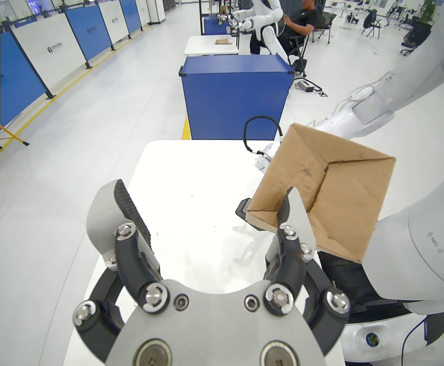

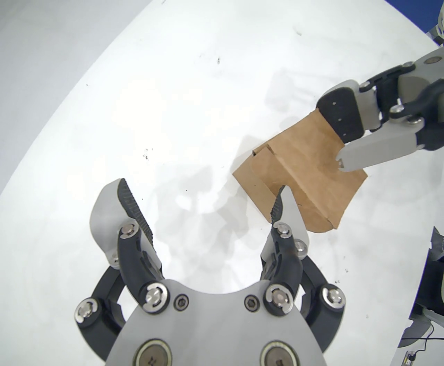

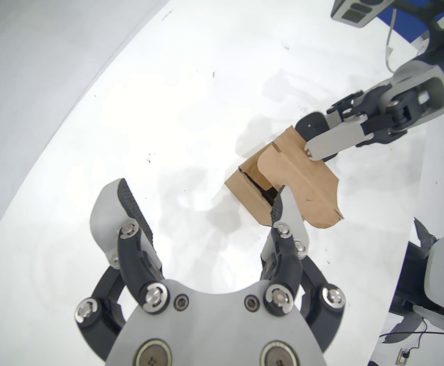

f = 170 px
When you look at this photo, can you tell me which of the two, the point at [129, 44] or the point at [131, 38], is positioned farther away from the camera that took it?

the point at [131, 38]

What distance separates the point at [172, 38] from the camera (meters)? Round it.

0.3 m

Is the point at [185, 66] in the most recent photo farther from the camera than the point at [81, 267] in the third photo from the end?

no

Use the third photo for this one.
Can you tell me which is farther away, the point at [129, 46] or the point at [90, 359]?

the point at [129, 46]

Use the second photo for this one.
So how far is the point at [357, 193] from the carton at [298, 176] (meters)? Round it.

0.2 m

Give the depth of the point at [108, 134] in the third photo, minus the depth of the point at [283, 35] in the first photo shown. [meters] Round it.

-2.1 m

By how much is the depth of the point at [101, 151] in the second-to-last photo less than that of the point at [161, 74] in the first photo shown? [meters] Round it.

2.8 m

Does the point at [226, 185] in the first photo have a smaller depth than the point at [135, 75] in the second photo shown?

no

